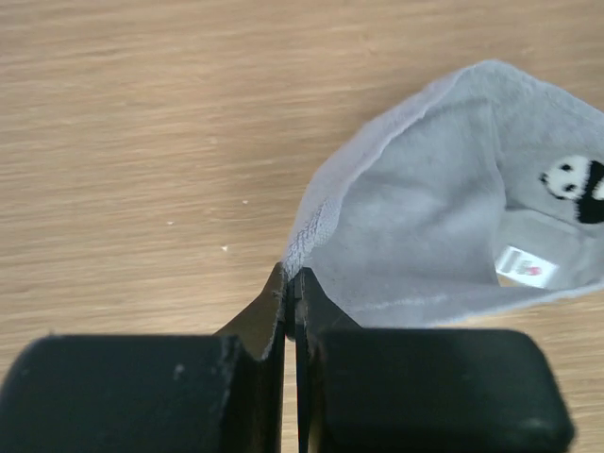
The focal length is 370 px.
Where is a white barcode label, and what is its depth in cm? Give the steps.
Position in the image: (521, 266)
Endpoints: (500, 257), (549, 278)
Apparent size = √((549 - 500)² + (278 - 257)²) = 53 px
True size ≈ 5.0 cm
Distance = focal length · true size / apparent size = 370 · 5.0 / 53 = 34.9 cm
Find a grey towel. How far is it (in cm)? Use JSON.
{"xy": [473, 183], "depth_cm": 34.9}
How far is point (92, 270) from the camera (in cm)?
38.8
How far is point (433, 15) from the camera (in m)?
0.381
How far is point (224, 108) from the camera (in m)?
0.386
